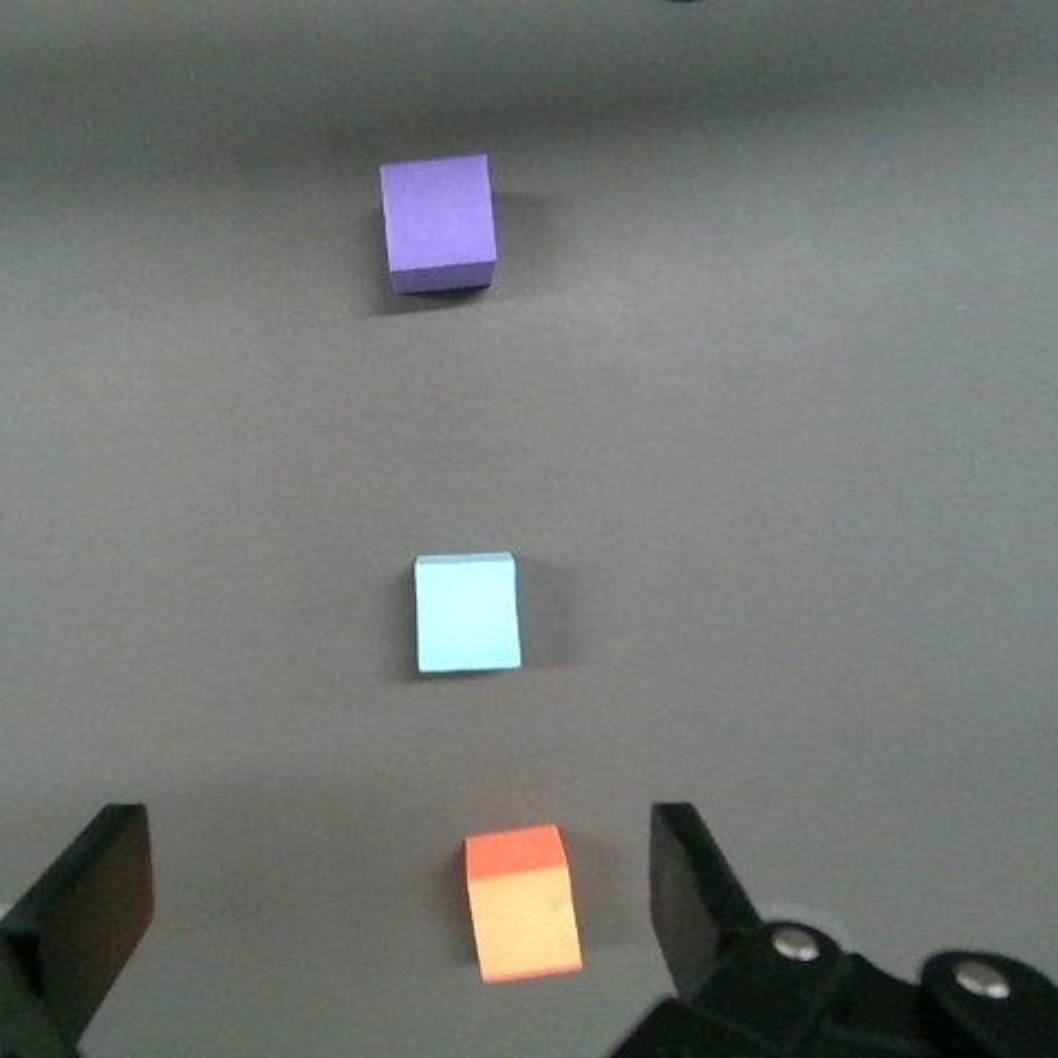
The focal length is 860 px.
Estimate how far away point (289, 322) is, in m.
0.540
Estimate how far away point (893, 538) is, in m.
0.542
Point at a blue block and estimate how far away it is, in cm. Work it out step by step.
Location: (468, 613)
Endpoints: (463, 556), (469, 673)
Span in pixels = √((469 - 463)² + (673 - 556)²) = 117 px
True span ≈ 7.0 cm
Depth = focal length · true span / span in pixels = 860 · 7.0 / 117 = 51.5 cm
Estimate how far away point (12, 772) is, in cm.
55.8
